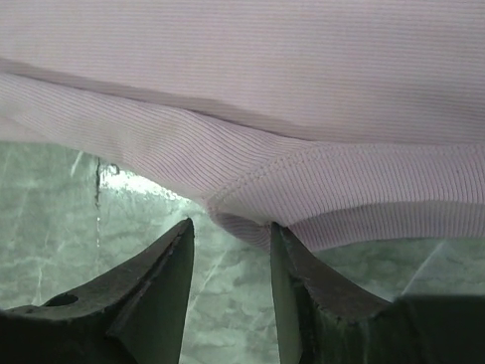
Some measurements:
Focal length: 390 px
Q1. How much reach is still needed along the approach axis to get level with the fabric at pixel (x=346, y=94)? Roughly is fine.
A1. about 4 centimetres

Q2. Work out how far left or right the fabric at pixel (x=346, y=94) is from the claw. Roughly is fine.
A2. 4 centimetres right

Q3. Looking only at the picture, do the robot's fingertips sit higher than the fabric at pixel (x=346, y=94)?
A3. no

